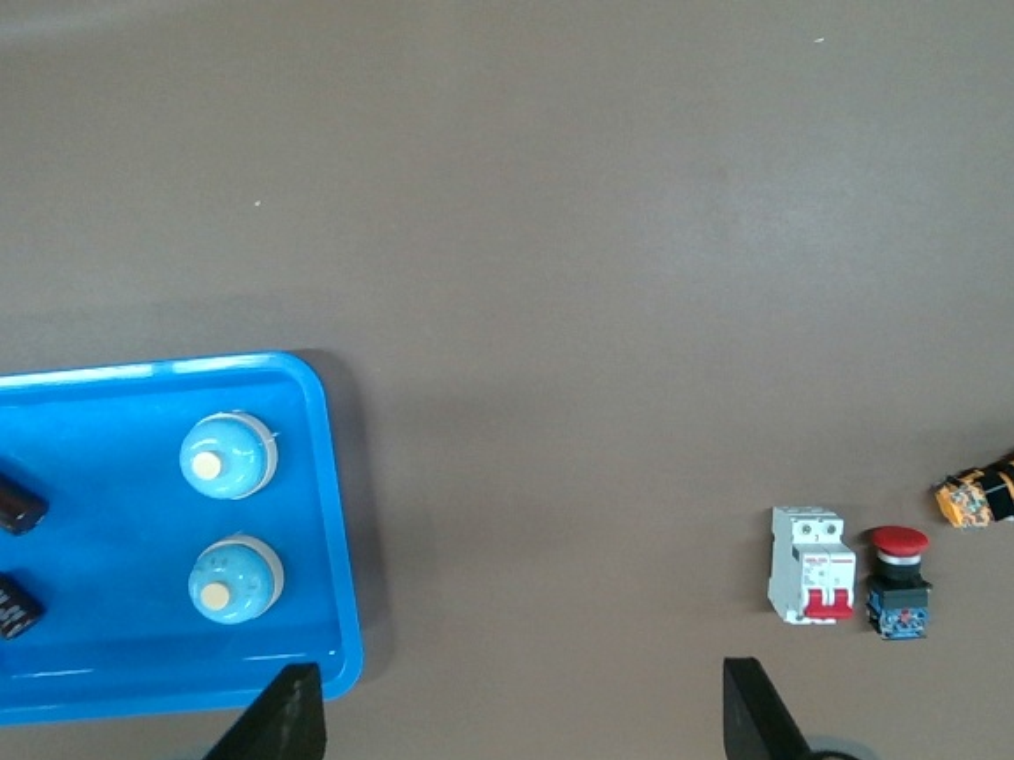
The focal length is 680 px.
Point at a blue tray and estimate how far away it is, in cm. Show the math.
Location: (118, 646)
Endpoints: (154, 363), (183, 709)
Size in the image = sqrt((183 - 154)**2 + (709 - 363)**2) = 347 px
Real size ~ 26.1 cm
Distance = focal length * real size / size in the image = 680 * 26.1 / 347 = 51.1 cm
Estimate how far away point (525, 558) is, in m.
0.52
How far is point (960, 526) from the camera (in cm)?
50.9
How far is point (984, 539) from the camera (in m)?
0.51
